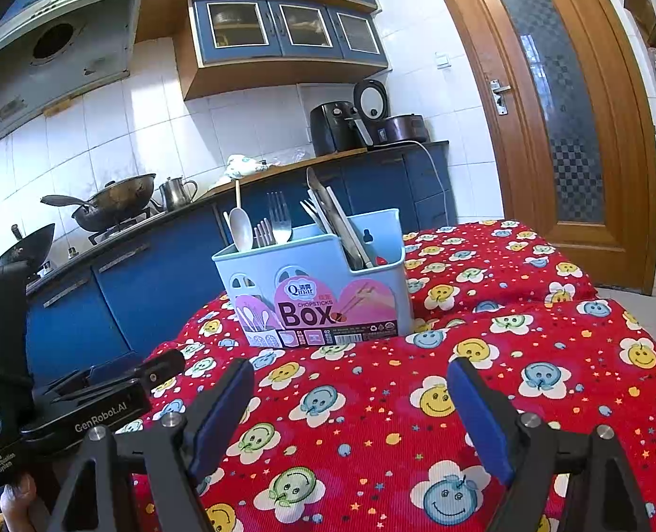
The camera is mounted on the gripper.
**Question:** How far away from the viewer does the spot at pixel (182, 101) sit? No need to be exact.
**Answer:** about 107 cm

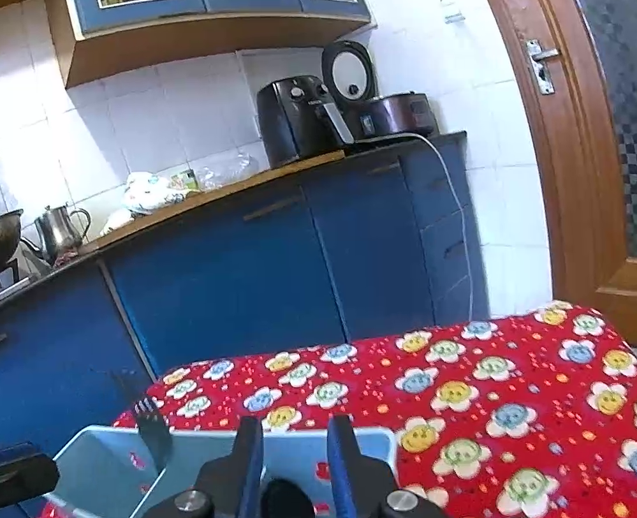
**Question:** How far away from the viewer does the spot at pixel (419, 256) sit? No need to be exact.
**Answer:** about 119 cm

